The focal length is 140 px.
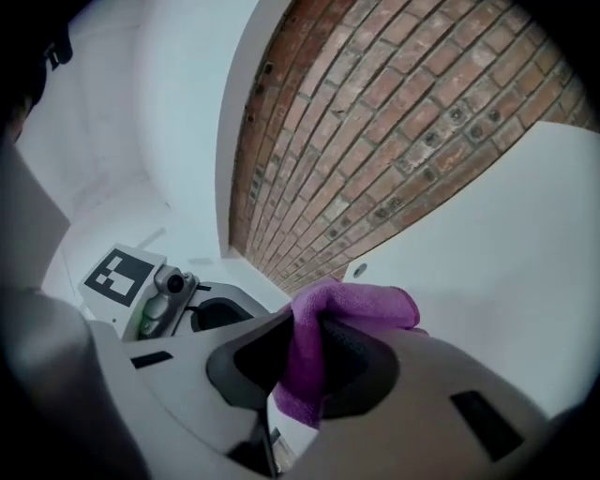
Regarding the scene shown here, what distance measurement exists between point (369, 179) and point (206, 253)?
4.538 ft

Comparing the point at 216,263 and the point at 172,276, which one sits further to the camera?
the point at 216,263

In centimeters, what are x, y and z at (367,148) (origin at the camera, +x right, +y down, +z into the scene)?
(17.5, -25.6, 32.4)

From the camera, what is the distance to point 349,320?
8.7 centimetres

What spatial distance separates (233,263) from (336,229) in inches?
40.75

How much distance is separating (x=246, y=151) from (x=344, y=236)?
55.4 centimetres

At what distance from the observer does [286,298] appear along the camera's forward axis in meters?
1.23

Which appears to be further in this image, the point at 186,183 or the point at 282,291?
the point at 282,291

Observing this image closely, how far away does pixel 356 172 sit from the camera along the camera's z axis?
381mm

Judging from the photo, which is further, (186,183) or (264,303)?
(264,303)

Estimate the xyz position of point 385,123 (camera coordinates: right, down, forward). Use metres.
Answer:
(0.205, -0.298, 0.261)

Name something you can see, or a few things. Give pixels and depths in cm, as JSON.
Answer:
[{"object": "purple cloth", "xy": [361, 307], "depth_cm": 9.0}]

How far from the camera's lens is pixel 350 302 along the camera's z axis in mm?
91

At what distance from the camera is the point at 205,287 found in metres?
0.14

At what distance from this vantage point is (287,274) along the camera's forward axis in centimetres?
99.1

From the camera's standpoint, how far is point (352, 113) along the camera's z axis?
285 mm

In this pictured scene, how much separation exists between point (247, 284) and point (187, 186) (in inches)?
35.05

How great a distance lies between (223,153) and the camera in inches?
17.59
